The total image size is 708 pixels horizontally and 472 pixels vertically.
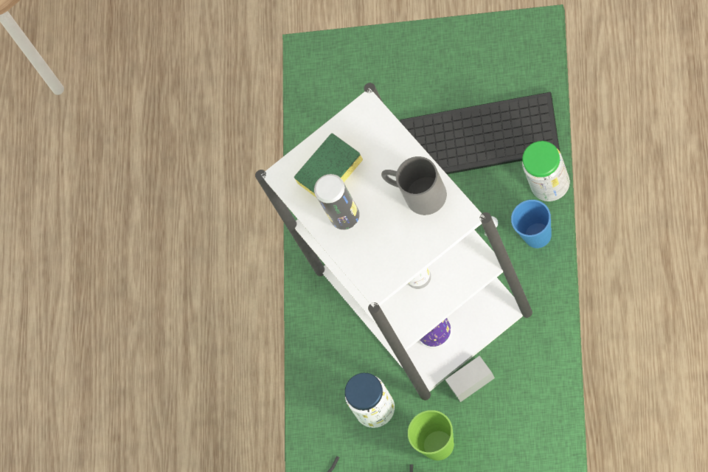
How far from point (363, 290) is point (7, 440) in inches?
66.02

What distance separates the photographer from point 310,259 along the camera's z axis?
509.4 centimetres

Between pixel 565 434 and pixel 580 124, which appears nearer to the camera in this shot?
pixel 565 434

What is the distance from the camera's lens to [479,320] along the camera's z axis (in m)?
5.067

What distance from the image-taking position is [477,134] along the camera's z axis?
5.203m

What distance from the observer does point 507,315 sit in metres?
5.059

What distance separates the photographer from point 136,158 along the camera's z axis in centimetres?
623.9

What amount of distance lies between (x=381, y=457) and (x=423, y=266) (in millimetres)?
549

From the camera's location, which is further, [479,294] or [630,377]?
[630,377]

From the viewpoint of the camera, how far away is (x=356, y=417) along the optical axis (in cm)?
501.6

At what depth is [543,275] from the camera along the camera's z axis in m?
5.083

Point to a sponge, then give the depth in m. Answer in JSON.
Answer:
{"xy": [328, 163], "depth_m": 4.687}

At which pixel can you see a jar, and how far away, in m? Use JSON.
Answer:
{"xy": [369, 400], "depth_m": 4.941}

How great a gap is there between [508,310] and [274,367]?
103.7cm

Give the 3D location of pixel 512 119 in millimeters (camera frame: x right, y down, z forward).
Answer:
(308, -226, 5200)

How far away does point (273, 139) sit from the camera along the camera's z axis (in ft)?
20.285

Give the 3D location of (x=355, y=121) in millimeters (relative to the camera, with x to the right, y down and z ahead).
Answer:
(2, -203, 4740)

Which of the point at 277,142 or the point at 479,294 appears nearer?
the point at 479,294

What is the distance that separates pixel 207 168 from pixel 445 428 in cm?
140.8
